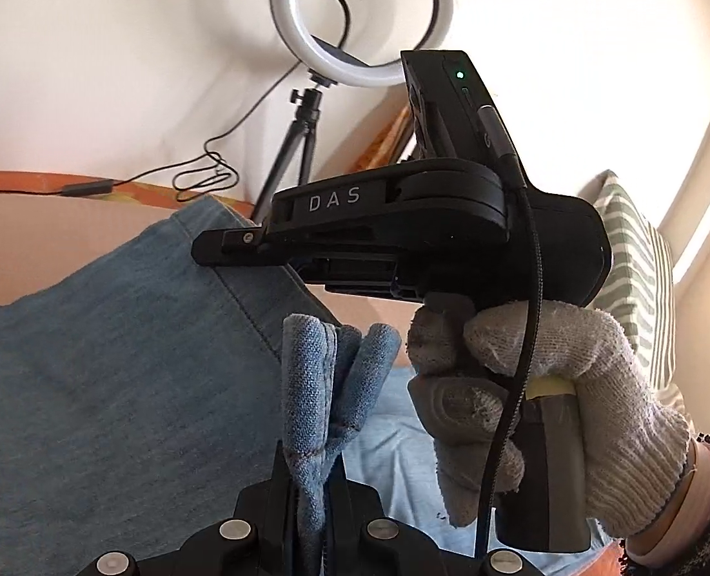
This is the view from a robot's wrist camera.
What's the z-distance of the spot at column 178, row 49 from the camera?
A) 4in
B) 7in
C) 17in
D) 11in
C
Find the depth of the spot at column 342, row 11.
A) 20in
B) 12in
A
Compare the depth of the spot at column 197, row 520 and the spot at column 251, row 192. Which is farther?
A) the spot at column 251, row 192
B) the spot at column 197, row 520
A
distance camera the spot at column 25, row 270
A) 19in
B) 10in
B
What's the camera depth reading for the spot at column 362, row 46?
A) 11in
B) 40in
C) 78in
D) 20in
D
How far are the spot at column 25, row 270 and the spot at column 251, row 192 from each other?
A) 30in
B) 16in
B
